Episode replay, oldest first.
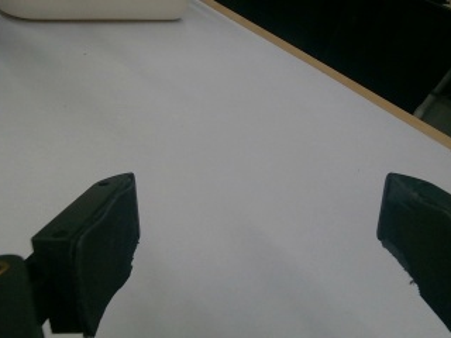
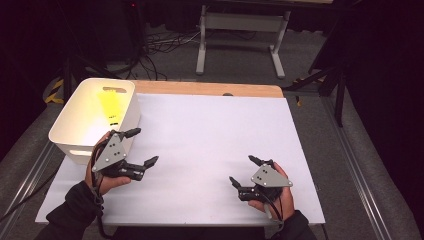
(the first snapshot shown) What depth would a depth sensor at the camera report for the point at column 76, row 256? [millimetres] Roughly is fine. 61 mm
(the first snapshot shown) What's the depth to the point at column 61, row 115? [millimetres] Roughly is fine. 239 mm
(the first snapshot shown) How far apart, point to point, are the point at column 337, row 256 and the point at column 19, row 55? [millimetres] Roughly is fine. 322 mm
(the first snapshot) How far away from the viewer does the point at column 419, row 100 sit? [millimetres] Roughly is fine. 1483 mm
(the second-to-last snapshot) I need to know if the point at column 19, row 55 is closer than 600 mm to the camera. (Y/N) Y
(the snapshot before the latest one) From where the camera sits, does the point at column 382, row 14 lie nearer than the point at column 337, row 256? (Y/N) N
